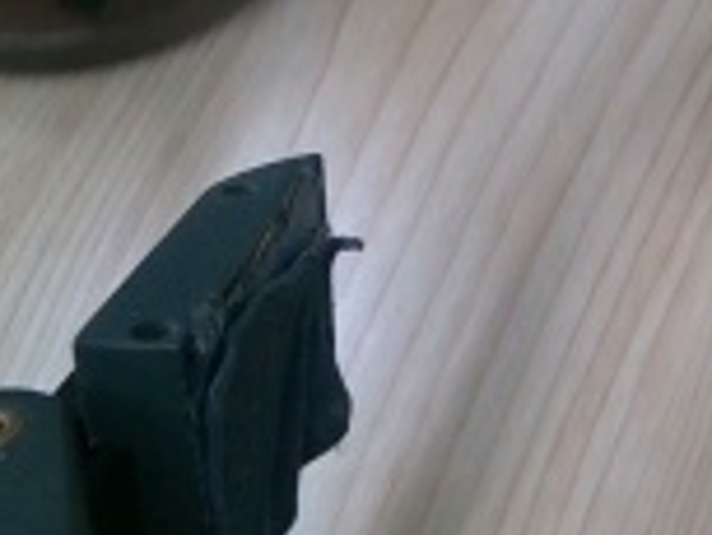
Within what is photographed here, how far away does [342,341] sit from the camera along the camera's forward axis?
0.556ft

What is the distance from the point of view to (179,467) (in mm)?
77

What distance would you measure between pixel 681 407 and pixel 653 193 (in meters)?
0.039

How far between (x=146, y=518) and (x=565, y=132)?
12.2cm

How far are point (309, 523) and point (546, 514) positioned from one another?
3.7 cm

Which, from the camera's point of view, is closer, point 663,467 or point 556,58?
point 663,467

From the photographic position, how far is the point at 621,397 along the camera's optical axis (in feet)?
0.538

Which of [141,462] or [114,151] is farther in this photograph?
[114,151]

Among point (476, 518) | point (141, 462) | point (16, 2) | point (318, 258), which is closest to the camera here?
point (141, 462)

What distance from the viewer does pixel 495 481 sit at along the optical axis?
0.161 metres

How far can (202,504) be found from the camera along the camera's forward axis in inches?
3.08

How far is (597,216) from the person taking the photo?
17.4 centimetres

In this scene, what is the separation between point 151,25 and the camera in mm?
180

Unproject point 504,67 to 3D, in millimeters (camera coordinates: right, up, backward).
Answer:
(28, 37, -185)

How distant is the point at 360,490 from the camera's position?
16.2cm

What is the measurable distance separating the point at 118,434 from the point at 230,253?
0.69 inches

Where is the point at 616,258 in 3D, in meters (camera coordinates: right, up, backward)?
(0.046, 0.002, -0.172)

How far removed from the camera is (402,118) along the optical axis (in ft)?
0.598

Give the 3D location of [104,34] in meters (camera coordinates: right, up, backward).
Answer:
(-0.041, 0.039, -0.179)

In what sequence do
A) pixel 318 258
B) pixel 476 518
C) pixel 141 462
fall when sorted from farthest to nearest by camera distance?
1. pixel 476 518
2. pixel 318 258
3. pixel 141 462

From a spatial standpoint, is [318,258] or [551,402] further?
[551,402]

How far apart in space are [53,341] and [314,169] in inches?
3.29

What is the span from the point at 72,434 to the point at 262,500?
1.9cm
